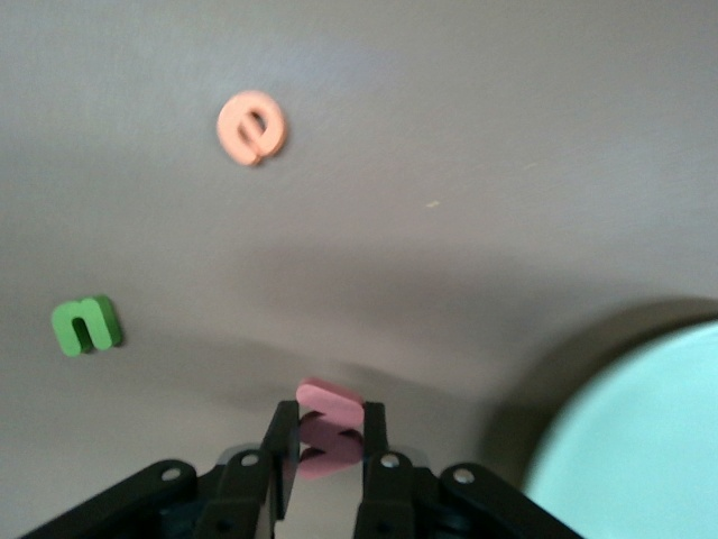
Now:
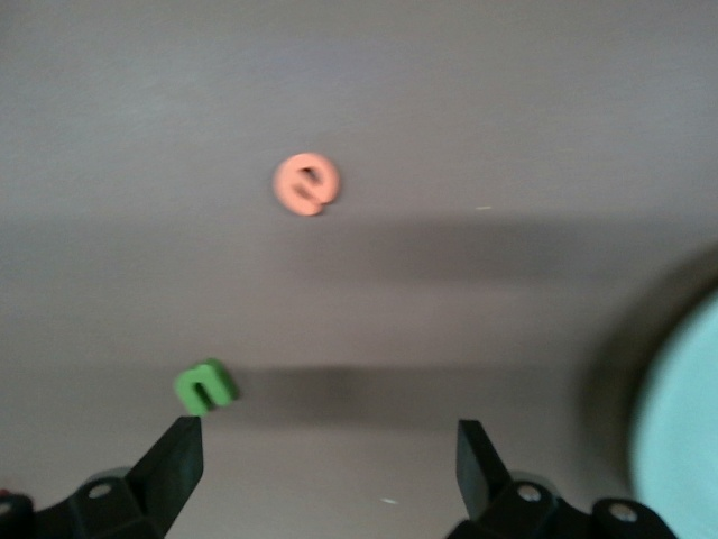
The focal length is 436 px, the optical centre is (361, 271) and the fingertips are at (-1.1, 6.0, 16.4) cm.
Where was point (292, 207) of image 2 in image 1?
[230, 149]
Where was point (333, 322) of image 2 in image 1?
[246, 287]
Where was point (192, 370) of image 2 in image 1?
[77, 302]
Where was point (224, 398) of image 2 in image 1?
[105, 341]
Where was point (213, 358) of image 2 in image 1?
[105, 295]
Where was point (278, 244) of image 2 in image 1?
[206, 187]
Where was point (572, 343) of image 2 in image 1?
[488, 372]
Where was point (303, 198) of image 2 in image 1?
[244, 143]
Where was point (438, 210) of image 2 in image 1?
[383, 195]
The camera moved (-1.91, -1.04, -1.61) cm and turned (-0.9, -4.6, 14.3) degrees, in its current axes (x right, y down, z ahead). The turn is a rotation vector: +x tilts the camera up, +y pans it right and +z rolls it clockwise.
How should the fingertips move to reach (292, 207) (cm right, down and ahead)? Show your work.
In image 1: (230, 149)
Lens distortion: small
With the camera's turn undone = (230, 149) rotated by (0.9, 4.6, -14.3) degrees = (240, 176)
Shift in x = 240 - 292 = -52 px
Pixels from centre = 240 - 361 = -121 px
Depth = (focal length * move right - pixels from centre * move ahead) / shift = (436 * (-1.91) - (-121) * (-1.61)) / (-52) = (-832.76 - 194.81) / (-52) = -1027.57 / (-52) = 19.8 cm
Right of the camera = (x - centre x) * depth / focal length = (292 - 361) * 19.8 / 436 = -3.1 cm
Down from the camera = (y - centre y) * depth / focal length = (207 - 271) * 19.8 / 436 = -2.9 cm
From the fingertips = (right, down, depth) - fingertips = (-3.1, -2.9, 19.8) - (-1.1, 6.0, 16.4) = (-2.0, -8.9, 3.4) cm
Between the fingers? no
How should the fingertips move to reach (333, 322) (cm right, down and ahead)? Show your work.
In image 1: (246, 287)
Lens distortion: small
With the camera's turn undone = (246, 287) rotated by (0.9, 4.6, -14.3) degrees = (289, 303)
Shift in x = 289 - 333 = -44 px
Pixels from centre = 289 - 361 = -72 px
Depth = (focal length * move right - pixels from centre * move ahead) / shift = (436 * (-1.91) - (-72) * (-1.61)) / (-44) = (-832.76 - 115.92) / (-44) = -948.68 / (-44) = 21.6 cm
Right of the camera = (x - centre x) * depth / focal length = (333 - 361) * 21.6 / 436 = -1.4 cm
Down from the camera = (y - centre y) * depth / focal length = (322 - 271) * 21.6 / 436 = 2.5 cm
From the fingertips = (right, down, depth) - fingertips = (-1.4, 2.5, 21.6) - (-1.1, 6.0, 16.4) = (-0.3, -3.5, 5.2) cm
Between the fingers? no
